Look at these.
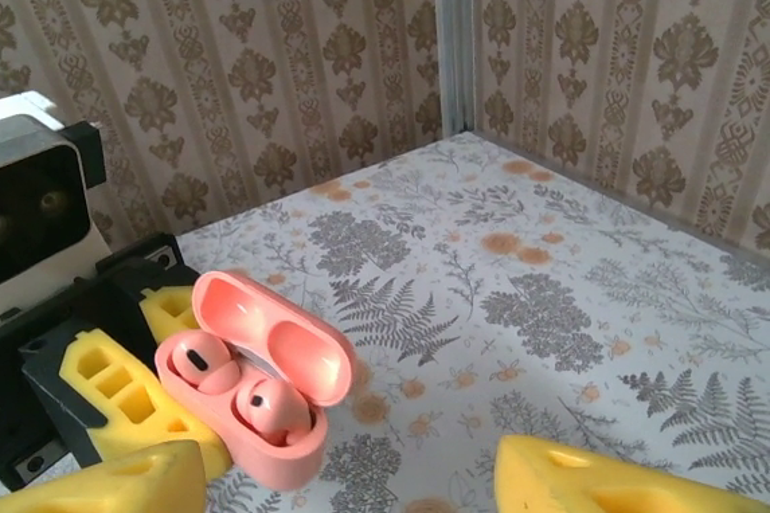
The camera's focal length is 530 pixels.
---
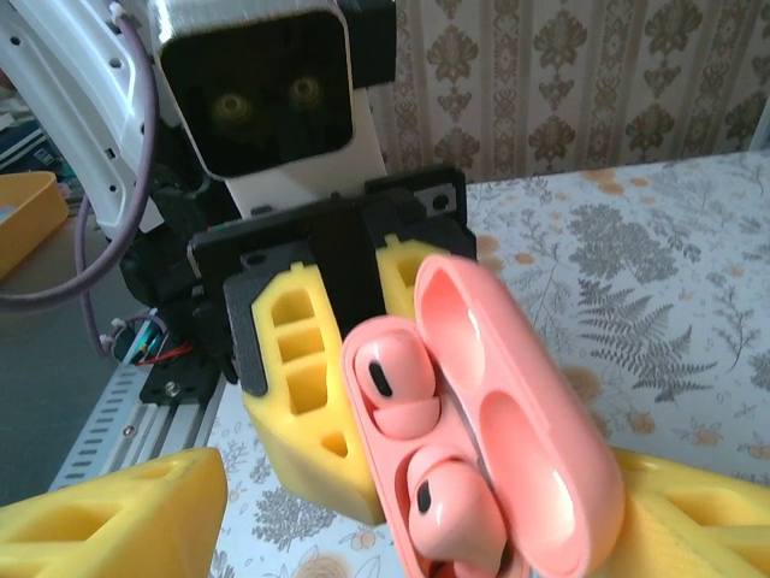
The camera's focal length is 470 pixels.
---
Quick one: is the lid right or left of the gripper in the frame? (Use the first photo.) Left.
